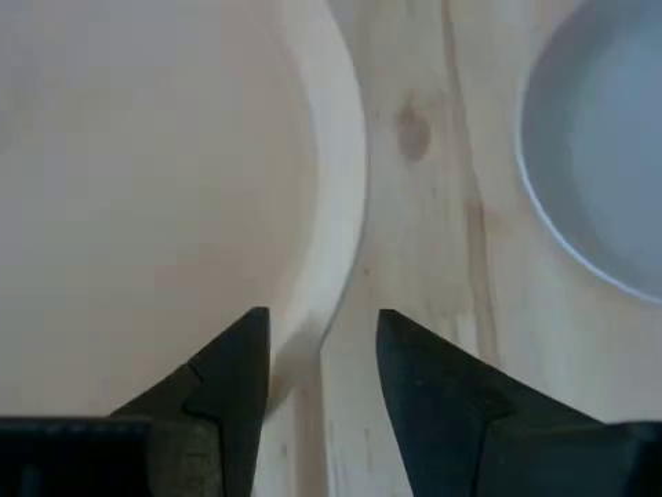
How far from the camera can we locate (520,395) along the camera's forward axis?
68mm

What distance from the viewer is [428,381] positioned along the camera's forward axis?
0.078 meters

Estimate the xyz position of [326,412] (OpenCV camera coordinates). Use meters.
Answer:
(-0.003, 0.097, 0.264)

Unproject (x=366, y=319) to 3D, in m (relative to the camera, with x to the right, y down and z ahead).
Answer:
(0.020, 0.042, 0.268)

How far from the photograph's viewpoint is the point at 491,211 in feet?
0.878

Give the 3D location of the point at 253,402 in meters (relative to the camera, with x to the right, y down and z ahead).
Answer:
(-0.014, 0.028, 0.079)

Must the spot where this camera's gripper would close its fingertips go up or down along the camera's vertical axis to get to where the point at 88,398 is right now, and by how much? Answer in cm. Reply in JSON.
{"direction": "down", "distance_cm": 3.0}

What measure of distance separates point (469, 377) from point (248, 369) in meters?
0.036

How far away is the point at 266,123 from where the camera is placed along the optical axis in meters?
0.138

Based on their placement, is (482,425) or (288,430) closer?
(482,425)

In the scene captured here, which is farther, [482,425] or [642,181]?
[642,181]

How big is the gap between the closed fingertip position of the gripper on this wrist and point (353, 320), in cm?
16.1

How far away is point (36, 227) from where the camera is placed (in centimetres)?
15.2

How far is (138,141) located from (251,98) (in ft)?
0.147

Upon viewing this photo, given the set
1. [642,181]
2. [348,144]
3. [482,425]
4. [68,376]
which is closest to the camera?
[482,425]

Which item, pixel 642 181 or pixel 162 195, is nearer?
pixel 162 195

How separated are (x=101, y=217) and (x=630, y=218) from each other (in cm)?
26.7

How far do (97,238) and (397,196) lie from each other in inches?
6.94

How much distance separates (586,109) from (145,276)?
256 mm

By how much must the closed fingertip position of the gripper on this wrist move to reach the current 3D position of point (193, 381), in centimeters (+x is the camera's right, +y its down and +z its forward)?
(-2.1, 0.1, -4.3)

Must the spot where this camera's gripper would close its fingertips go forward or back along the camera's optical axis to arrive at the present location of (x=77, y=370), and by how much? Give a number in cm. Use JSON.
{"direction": "forward", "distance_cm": 3.3}

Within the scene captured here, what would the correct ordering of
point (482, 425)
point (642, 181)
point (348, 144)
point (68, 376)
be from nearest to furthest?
point (482, 425), point (348, 144), point (68, 376), point (642, 181)

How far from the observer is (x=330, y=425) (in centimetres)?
26.2

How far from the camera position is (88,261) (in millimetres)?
150

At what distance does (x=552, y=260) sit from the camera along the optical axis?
0.261 metres

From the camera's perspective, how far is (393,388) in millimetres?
95

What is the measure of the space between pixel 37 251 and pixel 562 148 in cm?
26.9
